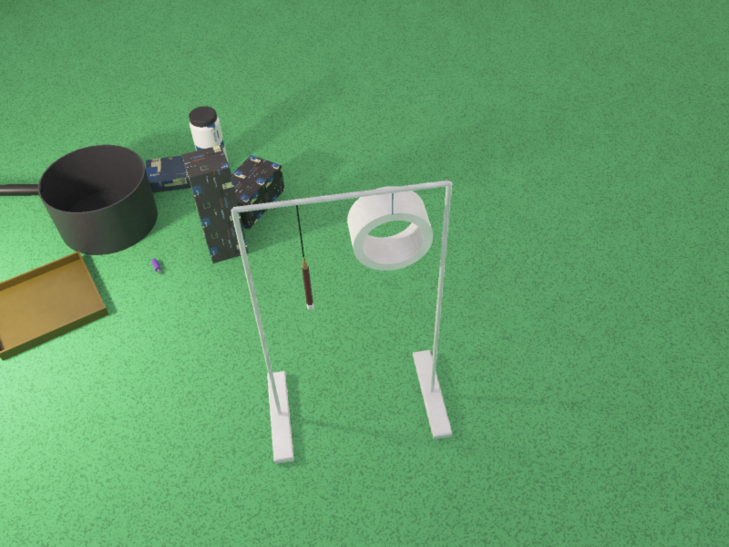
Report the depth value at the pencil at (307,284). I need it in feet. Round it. 3
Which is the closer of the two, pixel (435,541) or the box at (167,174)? pixel (435,541)
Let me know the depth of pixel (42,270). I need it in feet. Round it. 4
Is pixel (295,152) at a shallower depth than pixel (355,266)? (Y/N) N.
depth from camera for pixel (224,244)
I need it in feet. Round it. 4
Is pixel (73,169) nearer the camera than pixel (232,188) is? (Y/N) N.
